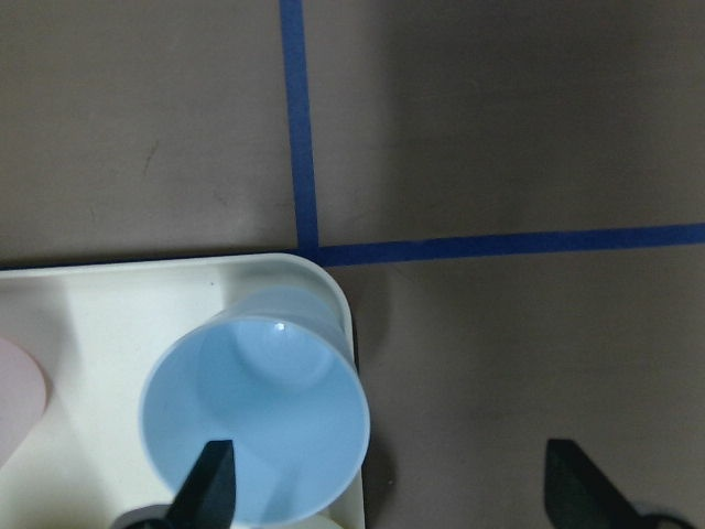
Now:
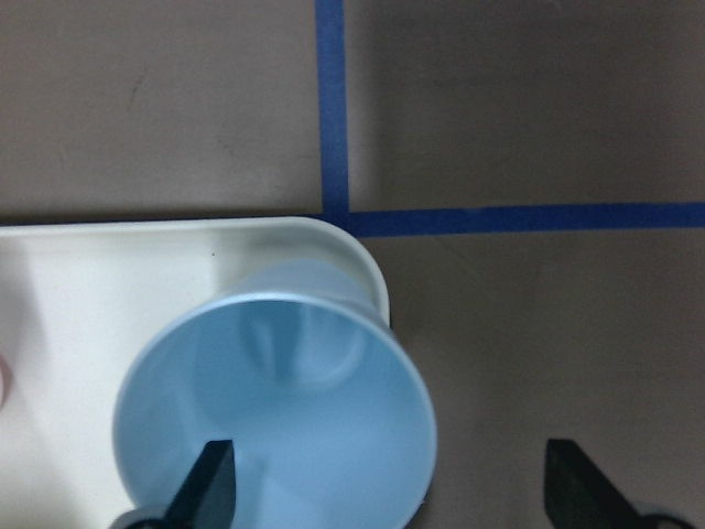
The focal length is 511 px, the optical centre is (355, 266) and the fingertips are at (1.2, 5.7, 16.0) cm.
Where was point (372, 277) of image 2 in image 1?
[338, 300]
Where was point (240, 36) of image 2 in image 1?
[229, 116]
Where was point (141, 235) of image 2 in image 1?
[155, 271]
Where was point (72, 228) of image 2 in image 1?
[101, 267]
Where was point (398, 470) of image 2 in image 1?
[350, 445]
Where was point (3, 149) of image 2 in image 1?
[47, 207]
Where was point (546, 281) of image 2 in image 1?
[480, 297]
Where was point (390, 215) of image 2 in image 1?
[352, 248]
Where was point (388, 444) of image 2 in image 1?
[345, 428]
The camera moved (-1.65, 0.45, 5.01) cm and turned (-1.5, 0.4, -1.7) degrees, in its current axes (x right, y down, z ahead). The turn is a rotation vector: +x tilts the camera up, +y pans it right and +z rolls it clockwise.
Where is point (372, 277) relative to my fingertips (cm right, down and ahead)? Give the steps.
Same point in image 1: (338, 300)
Lens distortion: small
Without the rotation = (338, 300) rotated by (1.5, -0.4, 1.7) degrees = (334, 286)
Shift in x = 334 − 372 = -38 px
Pixels from centre = 334 − 355 = -21 px
Depth = (focal length × move right − pixels from centre × move ahead) ÷ shift = (511 × (-1.65) − (-21) × 5.01) ÷ (-38) = (-843.15 − (-105.21)) ÷ (-38) = -737.94 ÷ (-38) = 19.4 cm
Right of the camera = (x − centre x) × depth ÷ focal length = (372 − 355) × 19.4 ÷ 511 = 0.6 cm
Down from the camera = (y − centre y) × depth ÷ focal length = (277 − 266) × 19.4 ÷ 511 = 0.4 cm
Offset = (right, down, depth) − fingertips = (0.6, 0.4, 19.4) − (1.2, 5.7, 16.0) = (-0.6, -5.3, 3.4) cm
Between the fingers? no
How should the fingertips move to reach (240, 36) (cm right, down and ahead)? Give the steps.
Same point in image 1: (229, 116)
Lens distortion: small
Without the rotation = (229, 116) rotated by (1.5, -0.4, 1.7) degrees = (229, 97)
Shift in y = 97 − 36 = 61 px
Pixels from centre = 97 − 266 = -169 px
Depth = (focal length × move down − pixels from centre × move ahead) ÷ shift = (511 × 0.45 − (-169) × 5.01) ÷ 61 = (229.95 − (-846.69)) ÷ 61 = 1076.64 ÷ 61 = 17.6 cm
Right of the camera = (x − centre x) × depth ÷ focal length = (240 − 355) × 17.6 ÷ 511 = -4.0 cm
Down from the camera = (y − centre y) × depth ÷ focal length = (36 − 266) × 17.6 ÷ 511 = -7.9 cm
Offset = (right, down, depth) − fingertips = (-4.0, -7.9, 17.6) − (1.2, 5.7, 16.0) = (-5.2, -13.6, 1.6) cm
Between the fingers? no
